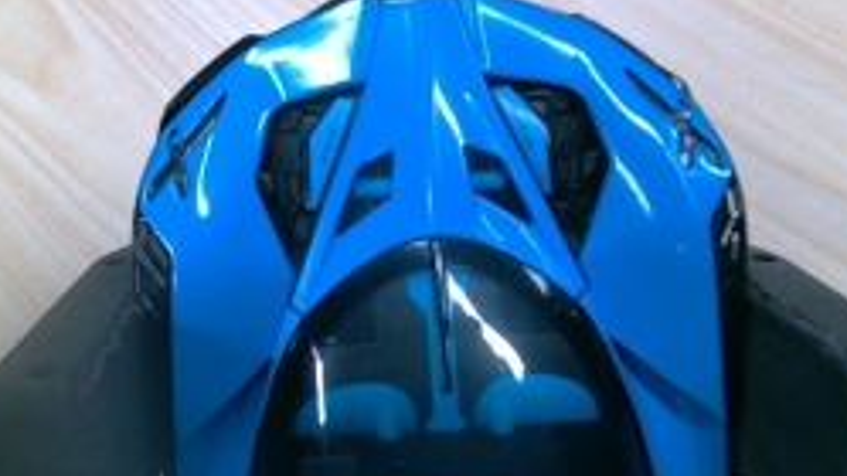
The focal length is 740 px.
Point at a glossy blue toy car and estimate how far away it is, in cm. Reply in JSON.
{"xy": [440, 226], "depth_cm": 7.0}
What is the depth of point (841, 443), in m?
0.067
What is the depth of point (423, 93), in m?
0.074
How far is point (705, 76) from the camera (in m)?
0.214
